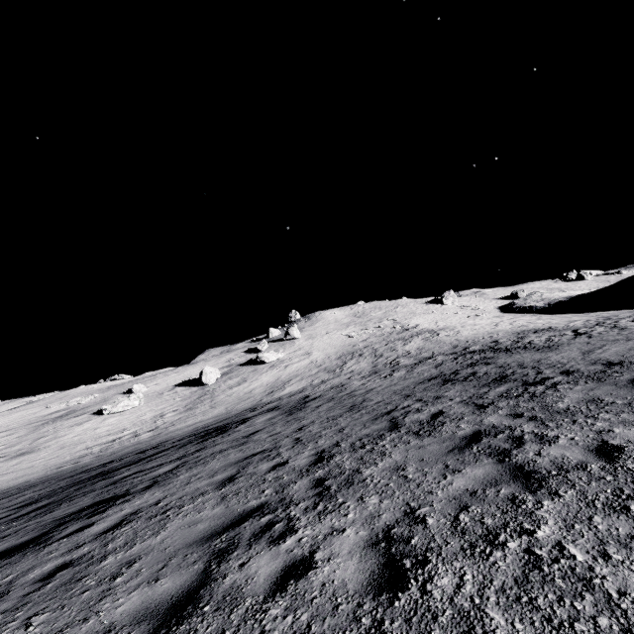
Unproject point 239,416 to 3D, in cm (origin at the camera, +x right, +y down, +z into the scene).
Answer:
(-503, 643, 2048)

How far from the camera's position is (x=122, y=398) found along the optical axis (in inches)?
1294

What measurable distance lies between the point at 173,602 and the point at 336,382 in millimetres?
20870

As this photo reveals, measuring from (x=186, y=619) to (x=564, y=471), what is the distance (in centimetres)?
440

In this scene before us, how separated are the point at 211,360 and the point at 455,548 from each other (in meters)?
51.5

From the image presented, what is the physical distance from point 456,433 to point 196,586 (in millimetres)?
4958

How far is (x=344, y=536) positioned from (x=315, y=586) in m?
0.79

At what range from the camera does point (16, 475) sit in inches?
826

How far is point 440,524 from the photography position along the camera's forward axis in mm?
3414

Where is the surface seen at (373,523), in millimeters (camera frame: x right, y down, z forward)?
(678, 2460, 3775)

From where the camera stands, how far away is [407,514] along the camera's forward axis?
3779mm

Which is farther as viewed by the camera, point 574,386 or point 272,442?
point 272,442

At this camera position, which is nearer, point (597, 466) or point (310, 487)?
point (597, 466)

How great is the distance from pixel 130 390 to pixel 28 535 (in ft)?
131

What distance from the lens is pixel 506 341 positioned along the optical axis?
68.9 ft

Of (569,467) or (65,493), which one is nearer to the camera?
(569,467)

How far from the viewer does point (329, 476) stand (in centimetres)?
568

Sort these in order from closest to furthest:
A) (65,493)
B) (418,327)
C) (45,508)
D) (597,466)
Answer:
(597,466) < (45,508) < (65,493) < (418,327)

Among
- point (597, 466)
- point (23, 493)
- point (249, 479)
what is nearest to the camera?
point (597, 466)

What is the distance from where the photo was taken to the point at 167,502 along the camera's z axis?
6684mm

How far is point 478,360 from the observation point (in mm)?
16172

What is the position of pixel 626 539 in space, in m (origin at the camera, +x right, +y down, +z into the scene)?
(2.51, 1.80, 2.57)

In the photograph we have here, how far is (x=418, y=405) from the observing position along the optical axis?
378 inches
